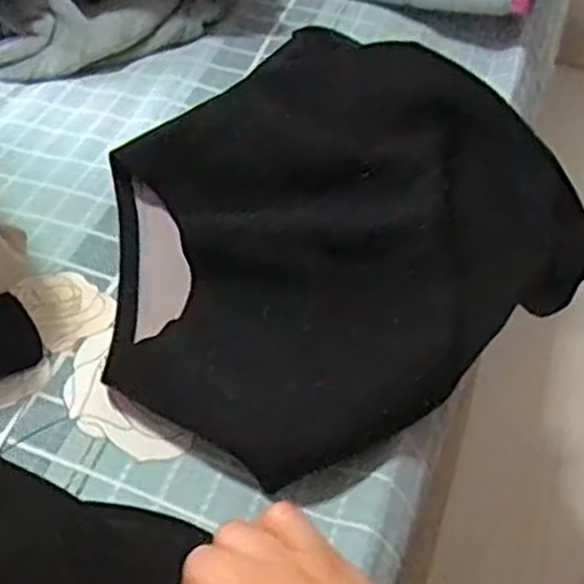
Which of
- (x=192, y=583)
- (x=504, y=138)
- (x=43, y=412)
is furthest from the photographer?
(x=504, y=138)

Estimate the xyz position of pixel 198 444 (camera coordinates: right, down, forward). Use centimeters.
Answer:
(-5.4, 8.8, 48.0)

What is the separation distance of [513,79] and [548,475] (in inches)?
20.12

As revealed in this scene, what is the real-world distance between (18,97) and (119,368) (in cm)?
33.3

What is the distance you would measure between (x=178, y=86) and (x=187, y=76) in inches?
0.73

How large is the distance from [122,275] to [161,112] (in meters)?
0.196

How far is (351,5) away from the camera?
87.9 cm

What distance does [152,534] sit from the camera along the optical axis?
0.427m

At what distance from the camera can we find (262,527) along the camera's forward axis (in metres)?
0.368

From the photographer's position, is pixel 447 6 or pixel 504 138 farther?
pixel 447 6

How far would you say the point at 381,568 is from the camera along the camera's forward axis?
46.6cm

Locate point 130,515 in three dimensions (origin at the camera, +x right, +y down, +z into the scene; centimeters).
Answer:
(-8.6, 11.9, 43.8)

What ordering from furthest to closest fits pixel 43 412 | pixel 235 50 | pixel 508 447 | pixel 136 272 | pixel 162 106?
pixel 508 447
pixel 235 50
pixel 162 106
pixel 136 272
pixel 43 412

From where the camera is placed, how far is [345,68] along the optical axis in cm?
61.8

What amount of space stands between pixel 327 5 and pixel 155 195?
1.229 feet

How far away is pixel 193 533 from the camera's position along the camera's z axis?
0.435 m

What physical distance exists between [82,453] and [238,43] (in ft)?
1.553

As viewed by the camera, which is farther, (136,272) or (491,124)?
(491,124)

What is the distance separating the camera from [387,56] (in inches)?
24.65

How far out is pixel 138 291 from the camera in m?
0.558

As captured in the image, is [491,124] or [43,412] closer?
[43,412]

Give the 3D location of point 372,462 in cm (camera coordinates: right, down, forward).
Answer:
(4.7, 10.0, 50.1)

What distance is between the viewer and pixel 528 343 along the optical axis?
1184mm
